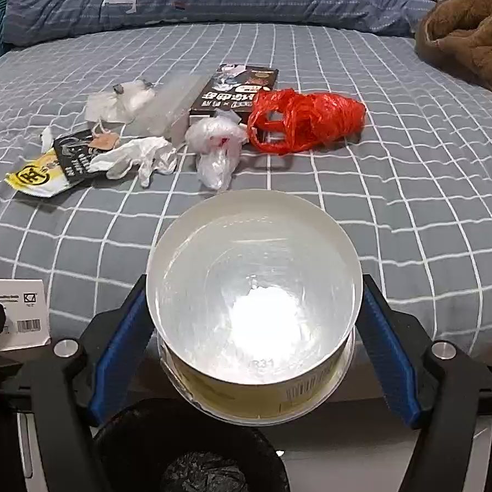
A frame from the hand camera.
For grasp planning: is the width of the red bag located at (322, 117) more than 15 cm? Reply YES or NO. NO
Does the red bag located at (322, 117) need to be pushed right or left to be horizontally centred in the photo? left
